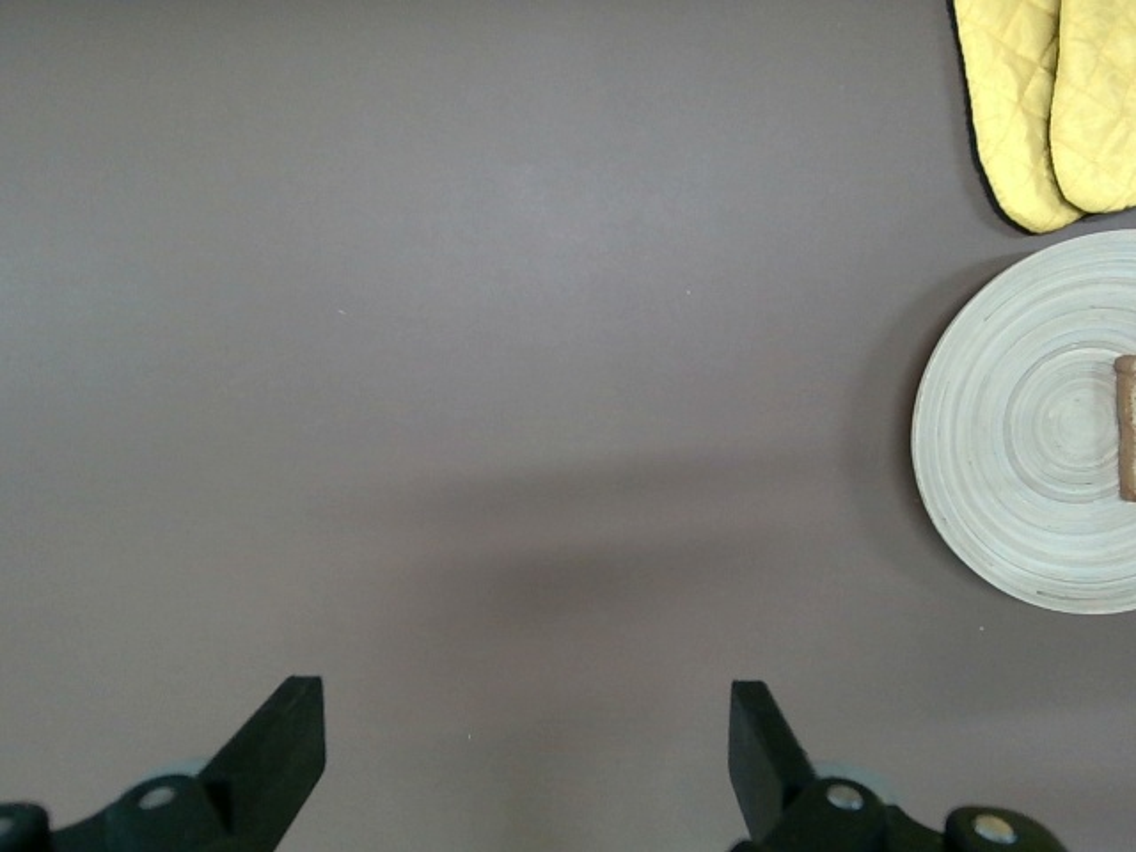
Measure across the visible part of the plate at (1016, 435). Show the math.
Physical size ≈ 26.5 cm
Edge pixels: (1024, 260), (1024, 599)
Apparent size = 599 - 260 = 339 px
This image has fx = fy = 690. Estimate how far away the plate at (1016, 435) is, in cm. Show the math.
Depth = focal length · physical size / apparent size = 690 · 26.5 / 339 = 53.9 cm
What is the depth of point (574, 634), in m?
0.592
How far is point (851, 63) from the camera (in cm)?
52.1
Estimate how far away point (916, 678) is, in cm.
59.3
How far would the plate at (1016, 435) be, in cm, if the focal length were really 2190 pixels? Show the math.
Depth = focal length · physical size / apparent size = 2190 · 26.5 / 339 = 171.2 cm
